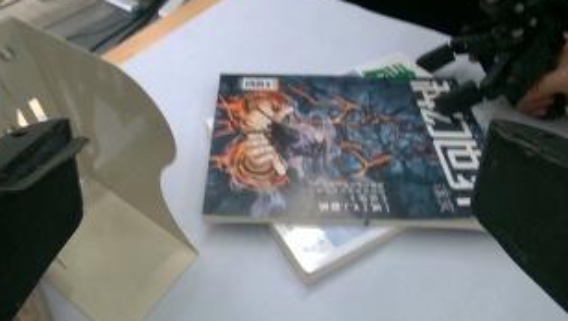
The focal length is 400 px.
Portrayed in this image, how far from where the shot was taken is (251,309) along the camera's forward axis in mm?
299

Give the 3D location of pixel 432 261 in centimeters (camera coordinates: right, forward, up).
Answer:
(11.8, 33.4, -8.0)

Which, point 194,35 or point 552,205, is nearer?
point 552,205

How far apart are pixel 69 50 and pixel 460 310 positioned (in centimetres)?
32.0

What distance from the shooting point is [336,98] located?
0.417 meters

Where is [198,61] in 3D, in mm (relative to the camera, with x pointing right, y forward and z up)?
(-108, 491, 124)

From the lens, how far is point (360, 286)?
316 millimetres

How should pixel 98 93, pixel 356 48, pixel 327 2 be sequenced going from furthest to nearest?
1. pixel 327 2
2. pixel 356 48
3. pixel 98 93

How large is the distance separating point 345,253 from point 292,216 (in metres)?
0.049

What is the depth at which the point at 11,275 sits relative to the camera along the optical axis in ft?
0.202

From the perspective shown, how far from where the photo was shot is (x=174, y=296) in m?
0.301

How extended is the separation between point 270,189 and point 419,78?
8.83 inches

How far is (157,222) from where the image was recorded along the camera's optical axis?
33.3 cm

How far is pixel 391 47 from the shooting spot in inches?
20.78

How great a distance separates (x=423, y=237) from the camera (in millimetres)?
348

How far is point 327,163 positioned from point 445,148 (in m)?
0.113

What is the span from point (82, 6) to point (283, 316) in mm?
1978

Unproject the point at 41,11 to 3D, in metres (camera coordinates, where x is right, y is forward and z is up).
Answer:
(-1.145, 1.757, 0.700)

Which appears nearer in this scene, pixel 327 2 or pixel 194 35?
pixel 194 35

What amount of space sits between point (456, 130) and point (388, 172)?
93mm

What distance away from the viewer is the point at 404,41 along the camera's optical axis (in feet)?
1.771

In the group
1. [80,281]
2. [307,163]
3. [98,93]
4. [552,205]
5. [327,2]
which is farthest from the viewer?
[327,2]

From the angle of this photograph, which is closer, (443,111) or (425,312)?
(425,312)
